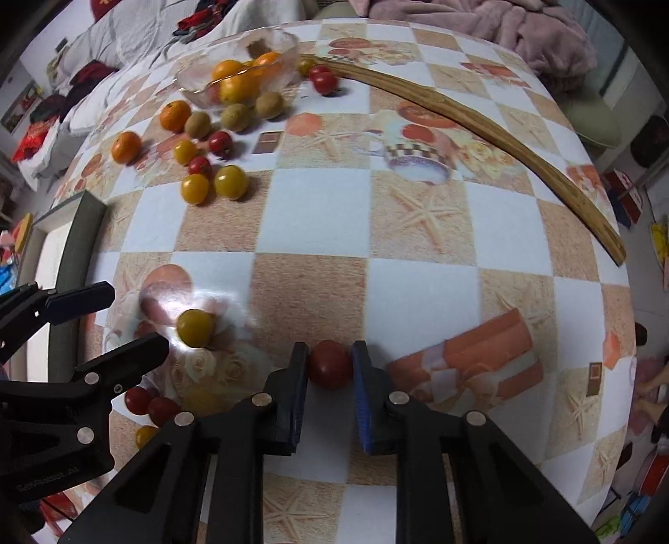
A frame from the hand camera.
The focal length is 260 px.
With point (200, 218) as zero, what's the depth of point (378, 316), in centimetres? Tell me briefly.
Looks like -2.9 cm.

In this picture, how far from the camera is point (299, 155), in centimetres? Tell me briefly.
About 16.6 cm.

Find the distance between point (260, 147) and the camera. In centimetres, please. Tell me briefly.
It's about 17.3 cm away.

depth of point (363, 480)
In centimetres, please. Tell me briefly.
It's about 10.9 cm away.

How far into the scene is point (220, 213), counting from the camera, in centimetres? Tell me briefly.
About 16.0 cm from the camera.

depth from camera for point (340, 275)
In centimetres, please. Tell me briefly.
The camera is 14.0 cm from point (340, 275).

